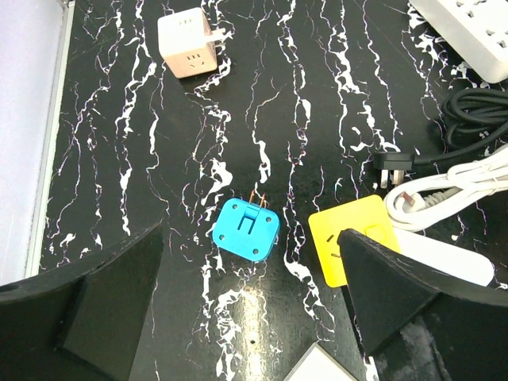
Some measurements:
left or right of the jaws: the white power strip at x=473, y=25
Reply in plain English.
Hmm, right.
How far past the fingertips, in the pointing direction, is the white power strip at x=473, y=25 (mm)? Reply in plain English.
255 mm along the approach axis.
